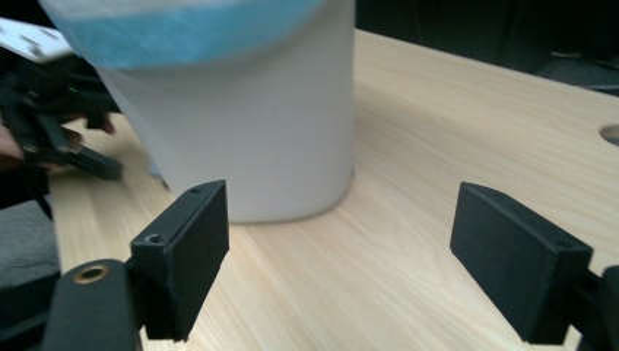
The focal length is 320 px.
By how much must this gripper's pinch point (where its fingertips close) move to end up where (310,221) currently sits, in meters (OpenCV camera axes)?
(-0.008, 0.036, 0.177)

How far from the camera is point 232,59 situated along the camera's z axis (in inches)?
6.98

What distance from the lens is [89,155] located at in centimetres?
34.3

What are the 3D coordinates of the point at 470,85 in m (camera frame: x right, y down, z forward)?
(0.227, -0.125, 0.442)

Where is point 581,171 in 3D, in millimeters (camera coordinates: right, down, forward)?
(261, -3, 301)

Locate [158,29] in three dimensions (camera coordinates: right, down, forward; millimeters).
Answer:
(-74, -71, 155)

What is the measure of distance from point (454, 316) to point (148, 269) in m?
0.213

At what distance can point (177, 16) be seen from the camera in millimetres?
152

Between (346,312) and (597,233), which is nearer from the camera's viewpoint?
(346,312)

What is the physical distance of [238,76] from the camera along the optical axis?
18.7 cm

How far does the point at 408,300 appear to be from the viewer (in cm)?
22.5

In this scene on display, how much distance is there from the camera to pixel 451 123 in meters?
0.379

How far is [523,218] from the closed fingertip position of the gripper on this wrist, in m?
0.056

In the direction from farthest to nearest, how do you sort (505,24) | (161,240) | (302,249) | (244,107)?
(505,24) → (302,249) → (244,107) → (161,240)

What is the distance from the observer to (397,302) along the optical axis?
226mm

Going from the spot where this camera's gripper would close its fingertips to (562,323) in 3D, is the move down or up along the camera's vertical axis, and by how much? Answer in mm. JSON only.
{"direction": "down", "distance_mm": 26}

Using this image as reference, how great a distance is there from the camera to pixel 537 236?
0.224 feet

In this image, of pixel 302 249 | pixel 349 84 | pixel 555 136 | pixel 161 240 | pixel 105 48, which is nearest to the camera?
pixel 161 240

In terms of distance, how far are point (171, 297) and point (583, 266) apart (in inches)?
3.35

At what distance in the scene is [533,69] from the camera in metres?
1.776

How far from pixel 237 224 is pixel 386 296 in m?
0.145

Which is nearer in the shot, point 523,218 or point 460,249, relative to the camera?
point 523,218

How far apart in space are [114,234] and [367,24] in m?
1.649

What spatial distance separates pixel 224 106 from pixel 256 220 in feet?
0.390

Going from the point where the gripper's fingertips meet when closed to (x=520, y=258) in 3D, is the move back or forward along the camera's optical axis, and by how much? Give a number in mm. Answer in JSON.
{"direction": "back", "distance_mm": 39}

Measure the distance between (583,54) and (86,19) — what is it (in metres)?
2.541

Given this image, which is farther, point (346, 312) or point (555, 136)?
point (555, 136)
